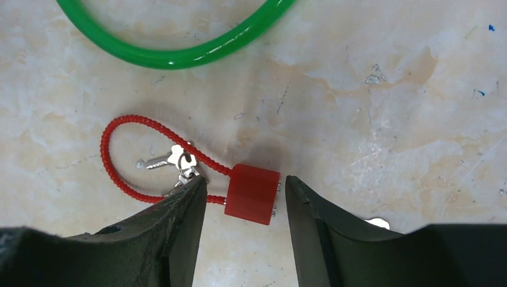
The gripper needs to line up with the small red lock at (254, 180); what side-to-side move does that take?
right: 0.4 cm
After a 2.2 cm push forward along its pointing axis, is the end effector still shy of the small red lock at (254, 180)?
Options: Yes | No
No
